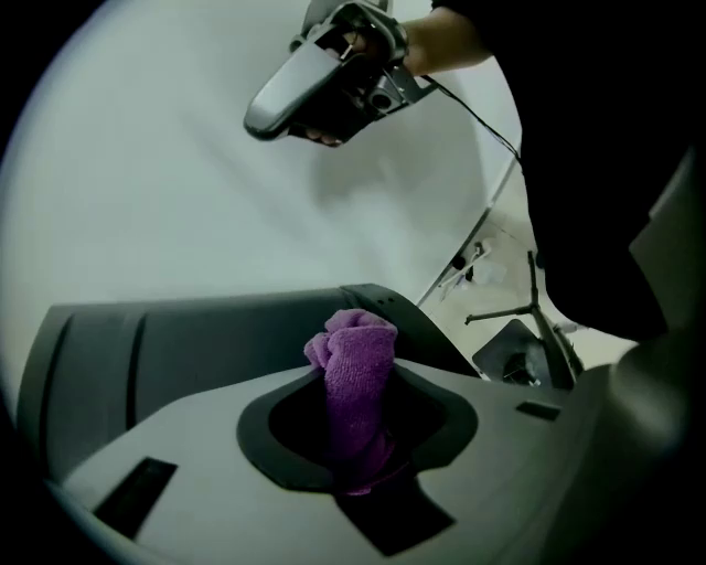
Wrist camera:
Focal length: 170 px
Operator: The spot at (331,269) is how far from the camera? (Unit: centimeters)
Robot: 50.2 cm
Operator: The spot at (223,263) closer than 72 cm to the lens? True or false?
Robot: true
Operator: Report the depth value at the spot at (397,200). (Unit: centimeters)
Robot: 45.2 cm
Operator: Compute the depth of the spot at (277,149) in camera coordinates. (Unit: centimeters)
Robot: 24.0 cm
